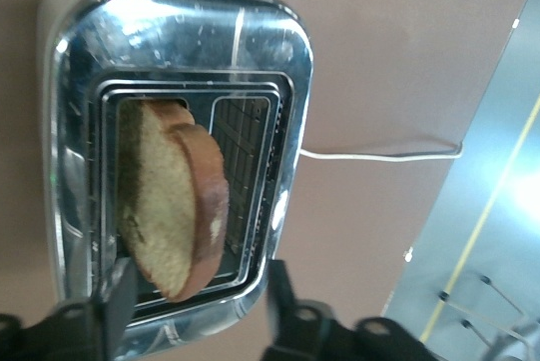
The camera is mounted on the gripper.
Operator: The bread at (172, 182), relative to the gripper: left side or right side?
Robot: Confirmed: left.
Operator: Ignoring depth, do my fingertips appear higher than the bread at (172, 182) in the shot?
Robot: No.
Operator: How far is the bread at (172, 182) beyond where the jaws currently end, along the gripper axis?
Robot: Looks like 0.030 m.
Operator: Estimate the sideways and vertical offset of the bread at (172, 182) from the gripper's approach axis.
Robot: Move the gripper 0.017 m left and 0.035 m up.
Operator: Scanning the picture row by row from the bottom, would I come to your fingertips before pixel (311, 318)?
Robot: No.
